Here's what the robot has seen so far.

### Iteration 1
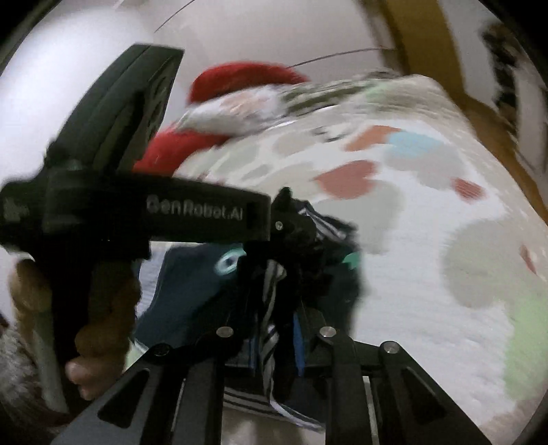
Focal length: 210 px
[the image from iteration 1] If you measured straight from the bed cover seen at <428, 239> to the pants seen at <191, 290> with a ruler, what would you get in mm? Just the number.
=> 253
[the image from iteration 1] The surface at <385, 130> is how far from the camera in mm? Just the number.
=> 307

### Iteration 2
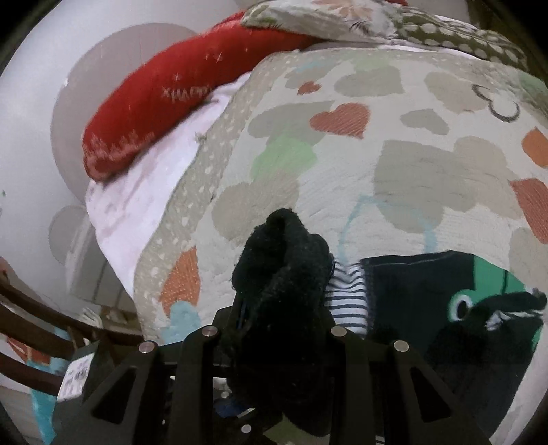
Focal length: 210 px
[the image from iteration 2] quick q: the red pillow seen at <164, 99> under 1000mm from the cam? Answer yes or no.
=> Yes.
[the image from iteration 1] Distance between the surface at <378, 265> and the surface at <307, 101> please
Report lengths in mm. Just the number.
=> 630
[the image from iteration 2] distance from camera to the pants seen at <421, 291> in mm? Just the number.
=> 129
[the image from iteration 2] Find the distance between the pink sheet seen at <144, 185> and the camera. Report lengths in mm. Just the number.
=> 480
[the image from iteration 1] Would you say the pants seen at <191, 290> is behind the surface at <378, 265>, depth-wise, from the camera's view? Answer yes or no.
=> Yes.
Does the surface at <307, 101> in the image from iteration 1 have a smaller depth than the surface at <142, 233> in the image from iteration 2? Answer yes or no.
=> No.
